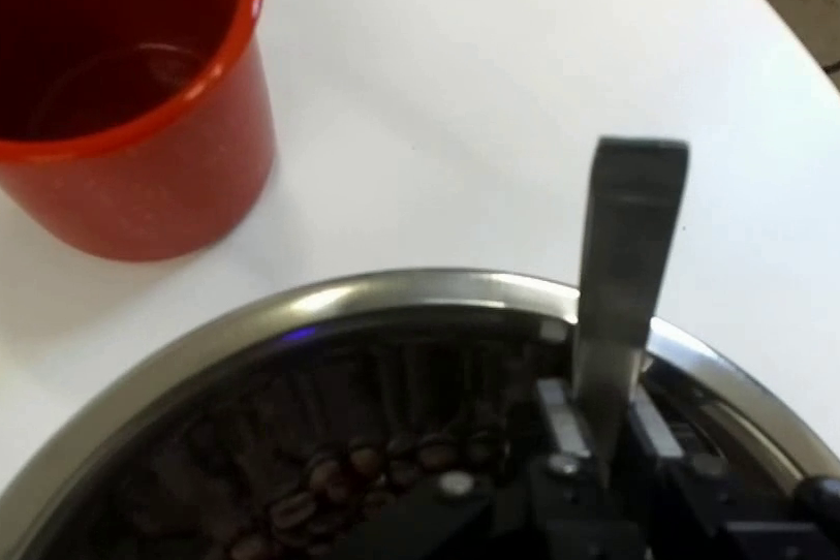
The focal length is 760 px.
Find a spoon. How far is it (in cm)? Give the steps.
Location: (631, 223)
Opposite edges: (580, 290), (656, 303)
Apparent span = √((656 − 580)² + (303 − 290)²) = 77 px
True span ≈ 1.4 cm
Depth = focal length × true span ÷ apparent span = 760 × 1.4 ÷ 77 = 13.8 cm
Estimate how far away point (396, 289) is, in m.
0.173
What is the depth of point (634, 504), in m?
0.144
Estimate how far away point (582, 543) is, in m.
0.100
